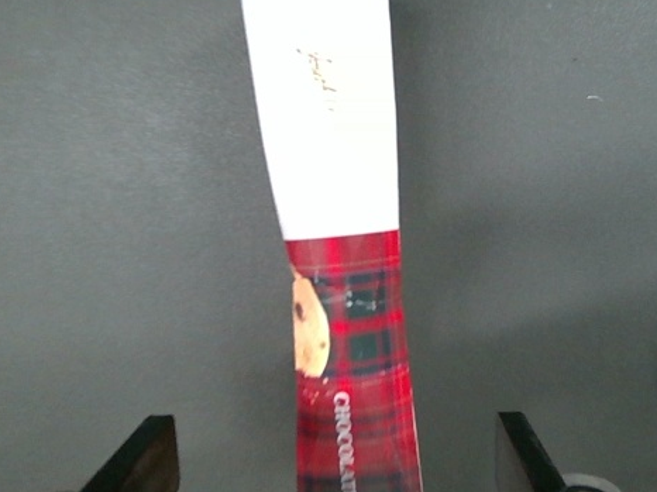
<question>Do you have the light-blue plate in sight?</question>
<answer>No.</answer>
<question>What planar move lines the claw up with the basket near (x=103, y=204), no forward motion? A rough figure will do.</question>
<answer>Not visible.</answer>
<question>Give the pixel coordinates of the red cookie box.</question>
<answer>(x=340, y=260)</answer>
